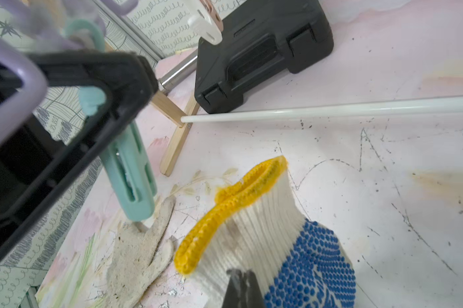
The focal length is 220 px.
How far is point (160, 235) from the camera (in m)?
0.37
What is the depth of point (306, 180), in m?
0.27
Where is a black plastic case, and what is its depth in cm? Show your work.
Location: (276, 34)
Endpoints: (196, 76), (319, 4)
Apparent size = sqrt((319 - 196)**2 + (76 - 4)**2) = 143 px
Physical size ~ 22.3 cm
Depth = focal length * physical size / apparent size = 220 * 22.3 / 143 = 34.3 cm
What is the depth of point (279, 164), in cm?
11.3
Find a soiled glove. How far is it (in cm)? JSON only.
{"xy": [135, 269], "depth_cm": 36.0}
